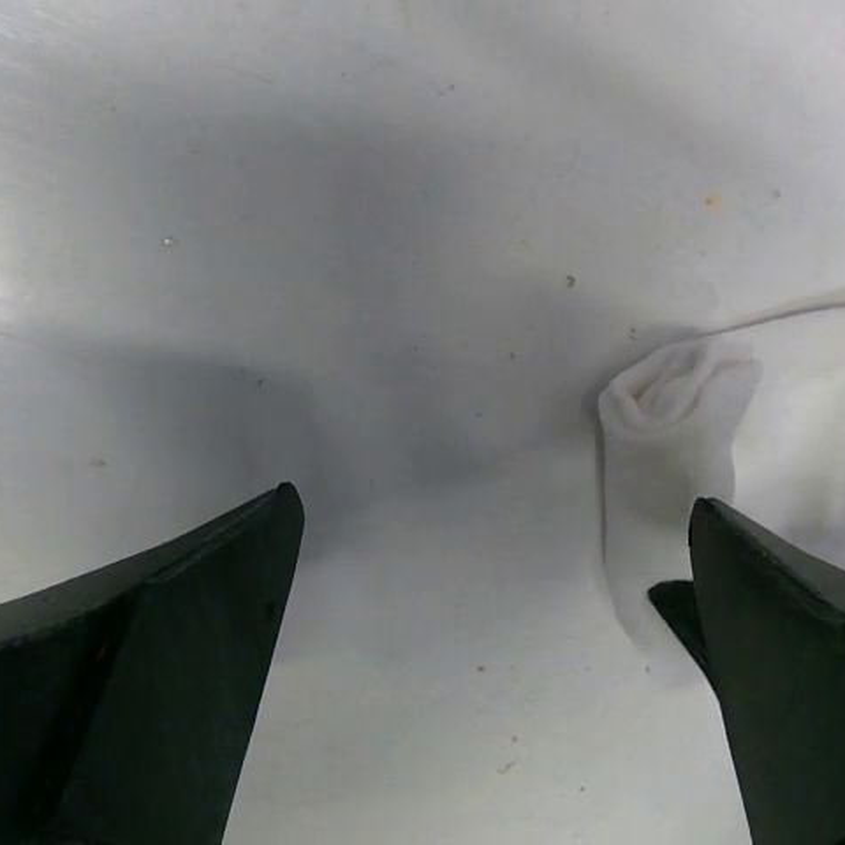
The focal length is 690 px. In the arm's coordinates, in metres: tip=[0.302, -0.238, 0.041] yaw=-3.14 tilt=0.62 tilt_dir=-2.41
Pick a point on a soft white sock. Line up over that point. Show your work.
Soft white sock: at (808, 412)
Going straight down, the gripper lands at: (440, 444)
Error right in the picture ~ 0.130 m
Error up in the picture ~ -0.018 m (measured in the arm's xy plane; from this camera angle, the point appears above the landing spot)
Picture right, in the arm's axes = (cos(yaw), sin(yaw)) = (cos(-3.14), sin(-3.14)) = (-1.000, -0.002)
Picture up, in the arm's axes = (-sin(yaw), cos(yaw)) = (0.002, -1.000)
Move = error right * picture right + error up * picture up = 0.130 * (-1.000, -0.002) + (-0.018) * (0.002, -1.000) = (-0.130, 0.018) m
Goal = tip + move = (0.302, -0.238) + (-0.130, 0.018) = (0.172, -0.220) m
Length of the move = sqrt((-0.130)**2 + 0.018**2) = 0.131 m
Lined up already (within 0.02 m)? 0.131 >= 0.02, so no
